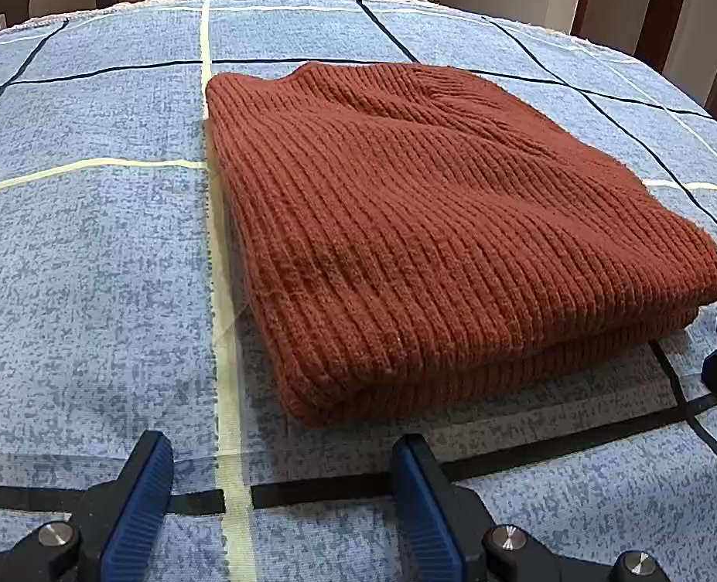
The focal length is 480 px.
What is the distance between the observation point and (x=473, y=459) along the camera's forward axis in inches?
5.04

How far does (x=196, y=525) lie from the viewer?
101 mm

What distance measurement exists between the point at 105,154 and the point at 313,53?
0.204 m

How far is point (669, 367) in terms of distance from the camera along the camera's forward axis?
0.166m

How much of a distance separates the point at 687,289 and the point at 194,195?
7.83 inches

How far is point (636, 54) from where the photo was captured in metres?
2.448

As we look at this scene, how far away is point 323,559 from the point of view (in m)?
0.102

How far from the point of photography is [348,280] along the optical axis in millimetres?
122

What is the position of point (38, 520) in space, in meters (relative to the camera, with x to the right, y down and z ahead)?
(-0.080, 0.059, 0.091)

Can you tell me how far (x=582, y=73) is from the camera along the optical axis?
17.74 inches

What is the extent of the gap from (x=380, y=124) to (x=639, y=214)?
0.362 ft

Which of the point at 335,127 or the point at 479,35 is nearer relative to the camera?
the point at 335,127

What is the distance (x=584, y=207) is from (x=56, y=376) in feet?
0.625

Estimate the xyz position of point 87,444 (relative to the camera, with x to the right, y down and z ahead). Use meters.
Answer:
(-0.072, 0.041, 0.109)

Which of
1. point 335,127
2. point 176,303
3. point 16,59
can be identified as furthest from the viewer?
point 16,59

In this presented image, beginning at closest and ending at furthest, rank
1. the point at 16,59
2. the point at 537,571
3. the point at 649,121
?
the point at 537,571, the point at 16,59, the point at 649,121

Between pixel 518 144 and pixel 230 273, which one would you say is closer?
pixel 230 273

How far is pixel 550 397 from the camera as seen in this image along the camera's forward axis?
0.147m

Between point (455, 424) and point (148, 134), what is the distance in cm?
20.7

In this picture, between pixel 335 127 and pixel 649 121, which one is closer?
pixel 335 127

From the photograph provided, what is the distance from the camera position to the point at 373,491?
0.384ft

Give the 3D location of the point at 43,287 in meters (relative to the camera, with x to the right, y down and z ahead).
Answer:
(-0.112, -0.002, 0.144)

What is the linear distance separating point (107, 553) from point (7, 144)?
0.250 metres
